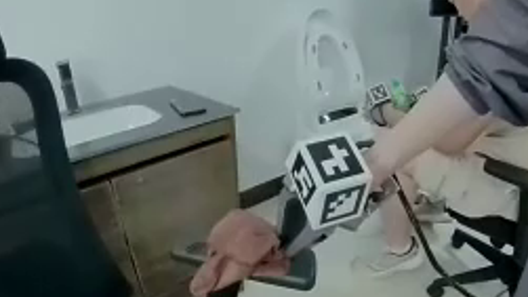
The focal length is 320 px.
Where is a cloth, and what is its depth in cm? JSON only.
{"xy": [245, 243], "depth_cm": 45.8}
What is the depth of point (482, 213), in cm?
77.6
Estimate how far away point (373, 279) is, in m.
1.119
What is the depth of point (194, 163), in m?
0.916
